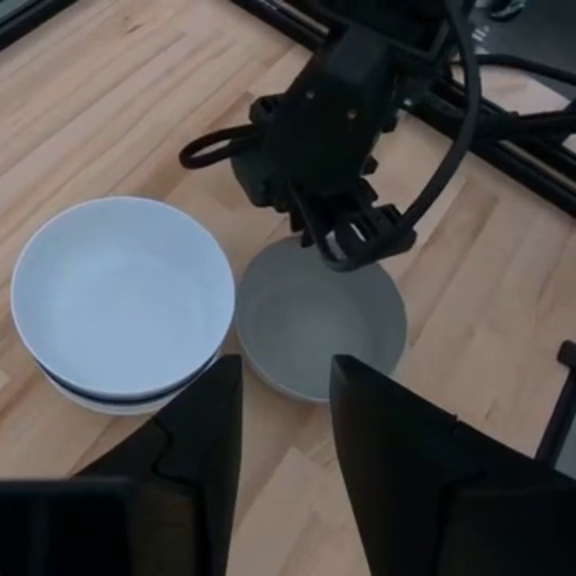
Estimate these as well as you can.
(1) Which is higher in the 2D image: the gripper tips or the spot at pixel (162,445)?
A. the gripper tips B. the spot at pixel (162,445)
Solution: A. the gripper tips
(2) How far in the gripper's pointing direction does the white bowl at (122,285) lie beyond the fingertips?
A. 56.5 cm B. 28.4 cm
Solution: B. 28.4 cm
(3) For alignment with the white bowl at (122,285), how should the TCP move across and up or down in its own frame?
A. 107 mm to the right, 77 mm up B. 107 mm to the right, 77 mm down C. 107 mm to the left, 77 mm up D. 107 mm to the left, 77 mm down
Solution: D. 107 mm to the left, 77 mm down
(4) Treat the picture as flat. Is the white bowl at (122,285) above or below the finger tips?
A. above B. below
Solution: A. above
